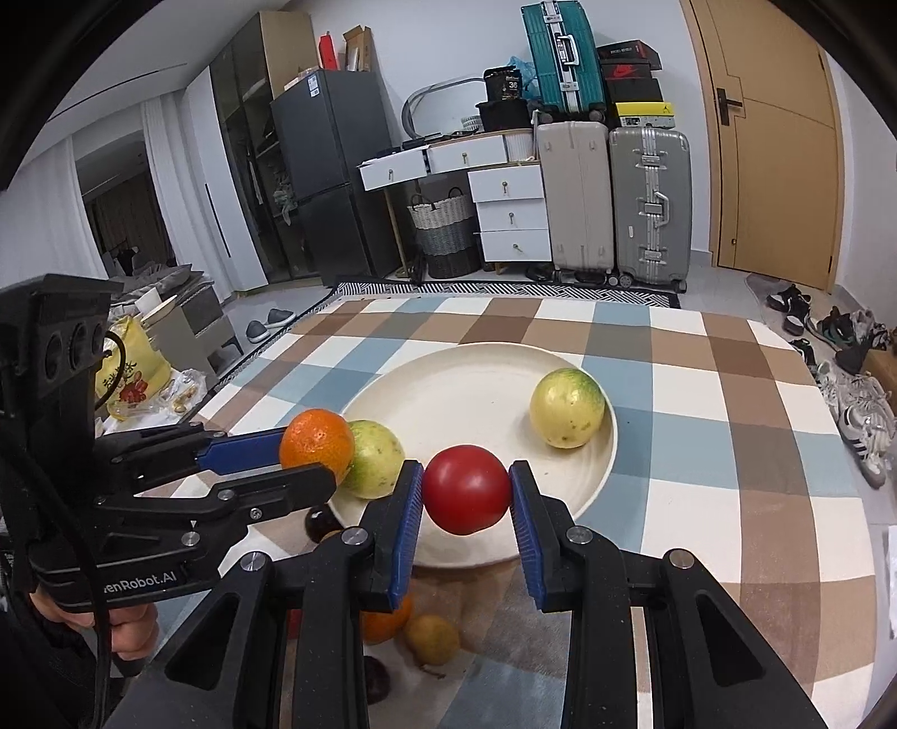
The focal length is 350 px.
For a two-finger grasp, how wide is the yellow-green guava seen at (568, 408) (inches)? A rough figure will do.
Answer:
2 inches
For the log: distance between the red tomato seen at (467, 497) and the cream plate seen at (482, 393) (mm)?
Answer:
192 millimetres
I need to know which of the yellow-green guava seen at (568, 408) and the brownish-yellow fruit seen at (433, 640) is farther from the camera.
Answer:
the yellow-green guava
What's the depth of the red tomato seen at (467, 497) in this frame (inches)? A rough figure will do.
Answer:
4 inches
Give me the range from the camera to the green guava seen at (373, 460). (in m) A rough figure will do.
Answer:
0.21 metres
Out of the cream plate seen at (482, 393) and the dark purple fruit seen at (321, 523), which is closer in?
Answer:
the dark purple fruit
